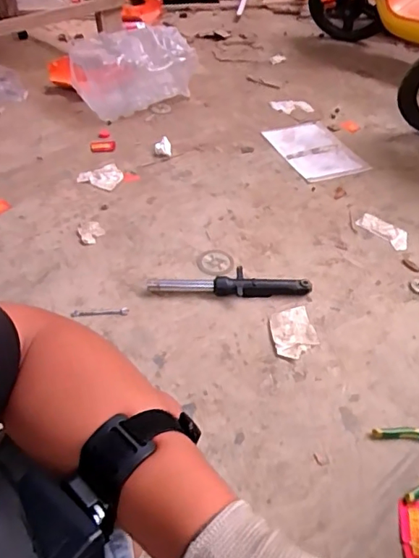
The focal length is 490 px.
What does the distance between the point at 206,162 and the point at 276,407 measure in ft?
2.845

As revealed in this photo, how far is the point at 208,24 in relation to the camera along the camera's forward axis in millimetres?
2473

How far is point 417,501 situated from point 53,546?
720 mm

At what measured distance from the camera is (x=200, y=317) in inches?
42.26

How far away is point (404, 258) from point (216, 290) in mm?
517

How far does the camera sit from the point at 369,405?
3.065ft

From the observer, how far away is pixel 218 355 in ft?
3.304

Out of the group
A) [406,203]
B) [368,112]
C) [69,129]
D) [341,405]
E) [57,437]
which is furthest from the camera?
[368,112]

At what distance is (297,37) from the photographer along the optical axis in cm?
245.2

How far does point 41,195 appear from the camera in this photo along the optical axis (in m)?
1.362

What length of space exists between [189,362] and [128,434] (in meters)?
0.689

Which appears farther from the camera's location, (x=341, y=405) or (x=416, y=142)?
(x=416, y=142)

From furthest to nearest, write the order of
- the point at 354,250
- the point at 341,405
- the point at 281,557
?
the point at 354,250
the point at 341,405
the point at 281,557

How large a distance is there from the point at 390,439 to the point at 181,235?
0.685 m

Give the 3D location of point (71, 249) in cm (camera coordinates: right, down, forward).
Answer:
(-33.7, -7.4, 120.3)

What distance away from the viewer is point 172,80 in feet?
5.638

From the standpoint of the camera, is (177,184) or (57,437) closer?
(57,437)

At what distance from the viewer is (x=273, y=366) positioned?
0.993m

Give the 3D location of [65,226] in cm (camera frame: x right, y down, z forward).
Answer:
(-37.0, -13.8, 126.6)

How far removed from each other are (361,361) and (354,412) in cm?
12.8

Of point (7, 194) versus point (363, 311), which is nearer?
point (363, 311)

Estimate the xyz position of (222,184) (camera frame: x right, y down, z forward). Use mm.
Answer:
(41, -284, 1441)

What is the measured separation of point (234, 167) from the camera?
5.051ft
